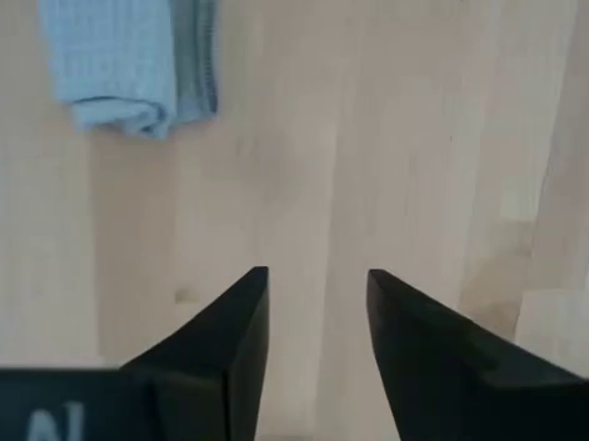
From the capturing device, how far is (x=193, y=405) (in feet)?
0.14

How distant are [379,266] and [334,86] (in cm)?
11.4

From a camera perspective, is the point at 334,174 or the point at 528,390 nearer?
the point at 528,390

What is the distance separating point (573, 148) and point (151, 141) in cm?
26.2

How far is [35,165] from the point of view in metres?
0.22

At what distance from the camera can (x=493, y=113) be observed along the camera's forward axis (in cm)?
25.3

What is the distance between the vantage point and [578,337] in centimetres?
29.7

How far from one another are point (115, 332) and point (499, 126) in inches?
10.63

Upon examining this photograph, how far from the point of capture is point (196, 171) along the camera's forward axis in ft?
0.77

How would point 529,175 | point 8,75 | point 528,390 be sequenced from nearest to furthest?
point 528,390, point 8,75, point 529,175

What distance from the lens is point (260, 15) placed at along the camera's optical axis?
0.22 metres

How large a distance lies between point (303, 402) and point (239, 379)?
9.27 inches

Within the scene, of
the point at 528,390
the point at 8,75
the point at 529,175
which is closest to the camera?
the point at 528,390

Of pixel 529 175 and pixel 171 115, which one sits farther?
pixel 529 175

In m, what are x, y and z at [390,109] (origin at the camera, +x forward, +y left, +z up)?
(0.244, -0.057, 0.066)

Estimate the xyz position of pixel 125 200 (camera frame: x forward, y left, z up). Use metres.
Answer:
(0.232, 0.098, 0.012)

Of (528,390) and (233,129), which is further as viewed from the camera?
(233,129)

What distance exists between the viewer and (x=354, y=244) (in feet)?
0.84

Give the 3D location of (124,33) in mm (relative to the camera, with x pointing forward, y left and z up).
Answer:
(212, 90, 100)

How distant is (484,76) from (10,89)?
0.883 feet

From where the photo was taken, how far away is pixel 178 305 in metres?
0.25

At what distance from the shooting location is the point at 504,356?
0.208ft

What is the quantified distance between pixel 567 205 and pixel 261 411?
9.65 inches
